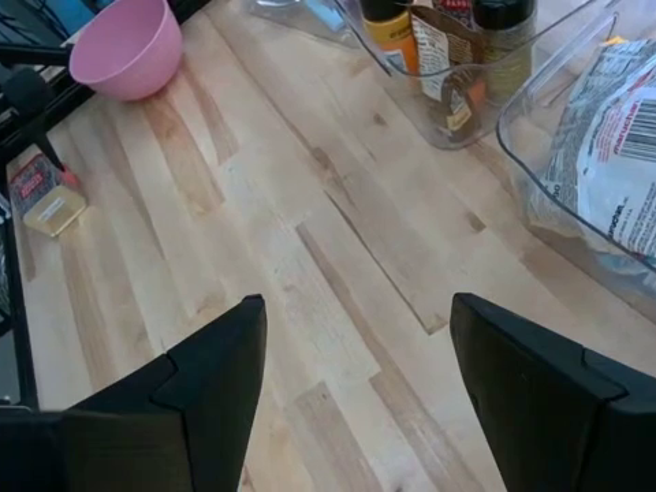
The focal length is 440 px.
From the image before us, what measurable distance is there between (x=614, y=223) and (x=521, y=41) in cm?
15.2

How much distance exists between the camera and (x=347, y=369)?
0.347 meters

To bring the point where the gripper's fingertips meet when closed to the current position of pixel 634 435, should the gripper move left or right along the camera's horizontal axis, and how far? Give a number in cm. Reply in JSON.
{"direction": "right", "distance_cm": 2.9}

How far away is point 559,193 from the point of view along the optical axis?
264 millimetres

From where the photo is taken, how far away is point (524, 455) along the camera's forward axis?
82 millimetres

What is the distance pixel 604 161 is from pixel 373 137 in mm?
224

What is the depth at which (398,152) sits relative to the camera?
408 millimetres

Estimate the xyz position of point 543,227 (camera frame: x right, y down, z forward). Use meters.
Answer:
(0.150, -0.013, 0.309)

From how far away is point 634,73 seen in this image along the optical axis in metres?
0.239

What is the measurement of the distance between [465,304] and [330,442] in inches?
10.23

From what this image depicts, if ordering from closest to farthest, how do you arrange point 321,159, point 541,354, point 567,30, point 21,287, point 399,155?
point 541,354 → point 567,30 → point 399,155 → point 321,159 → point 21,287

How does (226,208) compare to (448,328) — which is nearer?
(448,328)

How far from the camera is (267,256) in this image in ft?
1.368

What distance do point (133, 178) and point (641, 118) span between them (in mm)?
501

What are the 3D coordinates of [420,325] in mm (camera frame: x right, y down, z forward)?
(70, 61, 340)

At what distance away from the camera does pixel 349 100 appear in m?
0.456

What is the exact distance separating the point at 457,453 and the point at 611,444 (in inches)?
10.45

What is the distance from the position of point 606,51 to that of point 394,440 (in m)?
0.290

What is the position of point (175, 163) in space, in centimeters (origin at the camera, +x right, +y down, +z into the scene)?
(-17.7, -9.6, 51.6)

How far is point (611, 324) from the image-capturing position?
293 millimetres

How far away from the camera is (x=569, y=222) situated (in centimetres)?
26.4

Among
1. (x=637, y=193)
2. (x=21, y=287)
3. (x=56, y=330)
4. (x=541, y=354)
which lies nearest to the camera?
(x=541, y=354)

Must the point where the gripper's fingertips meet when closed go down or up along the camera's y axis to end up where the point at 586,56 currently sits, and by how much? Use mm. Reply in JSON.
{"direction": "up", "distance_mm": 142}

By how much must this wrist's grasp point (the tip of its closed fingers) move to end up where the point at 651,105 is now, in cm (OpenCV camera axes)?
(15.2, -8.8, 11.2)

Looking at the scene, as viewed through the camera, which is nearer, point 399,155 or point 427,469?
point 427,469

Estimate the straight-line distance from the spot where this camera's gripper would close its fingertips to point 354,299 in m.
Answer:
0.260

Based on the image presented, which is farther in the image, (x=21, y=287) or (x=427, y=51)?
(x=21, y=287)
